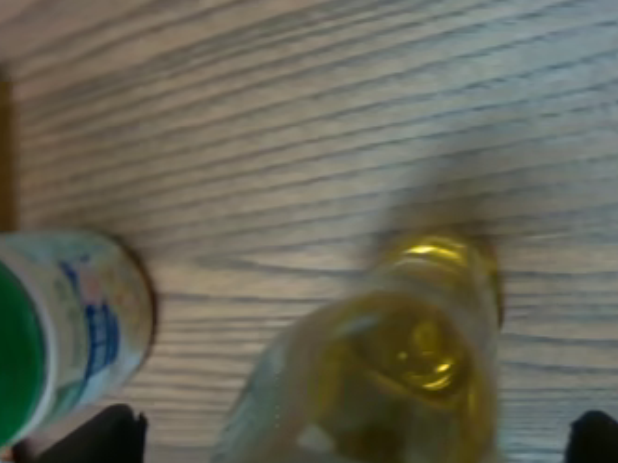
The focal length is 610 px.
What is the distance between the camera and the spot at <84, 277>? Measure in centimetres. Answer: approx. 21.0 centimetres
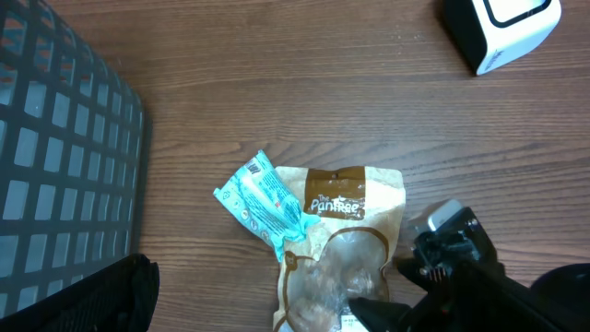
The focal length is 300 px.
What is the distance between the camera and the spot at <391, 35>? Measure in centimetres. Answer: approx. 39.9 centimetres
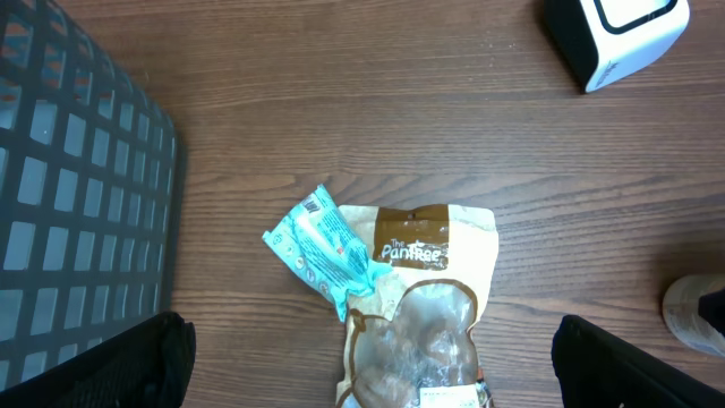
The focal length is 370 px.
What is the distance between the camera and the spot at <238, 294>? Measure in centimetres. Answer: approx. 37.1 centimetres
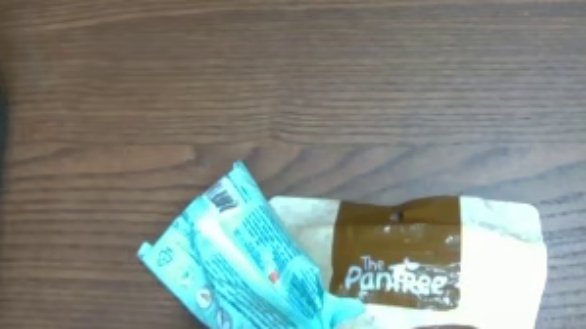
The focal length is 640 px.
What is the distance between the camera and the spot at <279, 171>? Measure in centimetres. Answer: approx. 38.2 centimetres
